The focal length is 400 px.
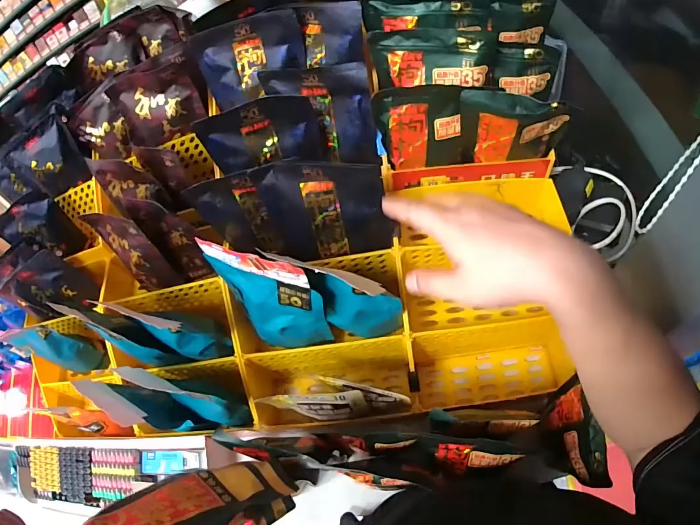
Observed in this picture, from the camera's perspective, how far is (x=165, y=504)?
0.19 metres

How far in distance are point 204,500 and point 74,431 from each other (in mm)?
766

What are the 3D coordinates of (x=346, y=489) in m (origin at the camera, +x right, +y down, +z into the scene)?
(-0.017, 0.381, 0.599)

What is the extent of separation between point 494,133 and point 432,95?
4.10 inches

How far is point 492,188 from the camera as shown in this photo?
1.837ft

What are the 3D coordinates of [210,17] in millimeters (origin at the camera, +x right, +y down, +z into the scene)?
(-210, -349, 464)

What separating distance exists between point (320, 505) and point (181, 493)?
427 millimetres

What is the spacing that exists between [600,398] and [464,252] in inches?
6.64

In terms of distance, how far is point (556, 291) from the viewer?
0.24m

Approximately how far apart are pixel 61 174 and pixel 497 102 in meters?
0.73

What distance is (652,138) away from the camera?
564mm

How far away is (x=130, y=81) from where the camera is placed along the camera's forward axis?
0.49 metres

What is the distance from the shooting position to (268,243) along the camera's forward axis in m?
0.57

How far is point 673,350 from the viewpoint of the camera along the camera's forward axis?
0.23 metres

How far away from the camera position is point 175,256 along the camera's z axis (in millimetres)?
593

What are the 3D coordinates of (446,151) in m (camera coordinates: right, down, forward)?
(0.126, -0.154, 0.519)

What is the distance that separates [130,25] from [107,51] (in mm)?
55

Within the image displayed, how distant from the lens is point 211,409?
519 mm
